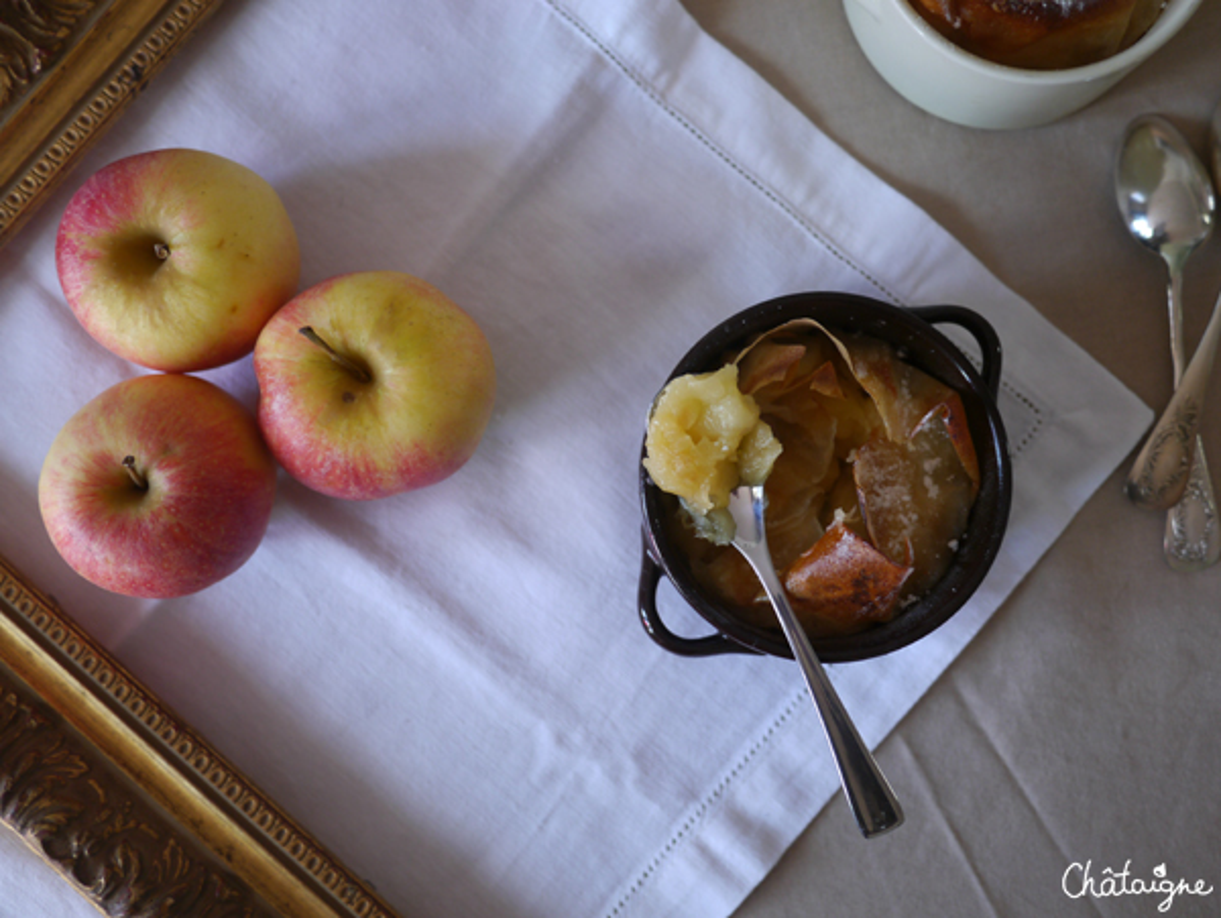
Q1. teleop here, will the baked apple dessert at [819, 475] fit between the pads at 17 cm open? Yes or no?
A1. Yes

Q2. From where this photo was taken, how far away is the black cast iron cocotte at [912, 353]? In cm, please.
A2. Its depth is about 30.2 cm.

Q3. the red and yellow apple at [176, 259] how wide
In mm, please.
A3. My estimate is 74 mm.

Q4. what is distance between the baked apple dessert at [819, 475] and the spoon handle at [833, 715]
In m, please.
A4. Best guess: 0.071 m.

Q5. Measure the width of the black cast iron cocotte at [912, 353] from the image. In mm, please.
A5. I'd estimate 108 mm.

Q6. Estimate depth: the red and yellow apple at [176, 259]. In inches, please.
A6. The depth is 11.6 in.

